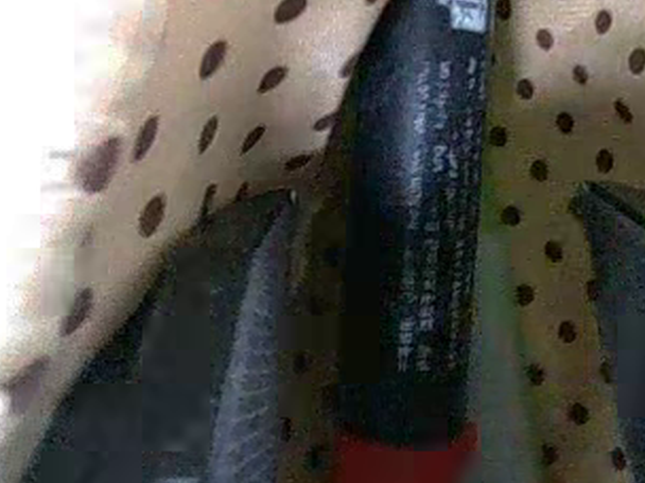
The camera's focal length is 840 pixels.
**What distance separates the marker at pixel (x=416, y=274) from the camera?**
Approximately 11 centimeters.

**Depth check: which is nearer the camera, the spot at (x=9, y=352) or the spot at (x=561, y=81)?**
The spot at (x=9, y=352).

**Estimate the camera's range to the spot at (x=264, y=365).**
Approximately 8 centimeters.

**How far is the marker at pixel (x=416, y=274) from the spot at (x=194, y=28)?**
Approximately 6 centimeters.

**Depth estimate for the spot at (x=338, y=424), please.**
Approximately 12 centimeters.

